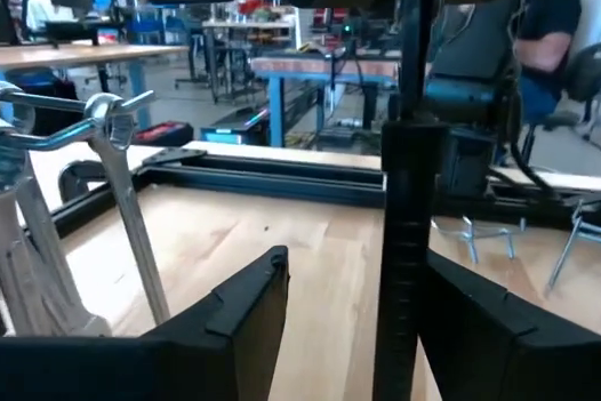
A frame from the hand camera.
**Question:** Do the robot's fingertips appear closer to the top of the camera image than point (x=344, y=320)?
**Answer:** Yes.

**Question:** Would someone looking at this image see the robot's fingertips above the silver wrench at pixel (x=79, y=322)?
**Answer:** Yes.

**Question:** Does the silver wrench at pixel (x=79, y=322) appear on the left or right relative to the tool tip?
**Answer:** Left, that's it.

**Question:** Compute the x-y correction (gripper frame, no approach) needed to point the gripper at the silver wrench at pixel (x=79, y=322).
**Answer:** Move 12.1 cm left and 5.7 cm down.

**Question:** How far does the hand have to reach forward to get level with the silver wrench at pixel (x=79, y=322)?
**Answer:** Something like 4.3 cm.

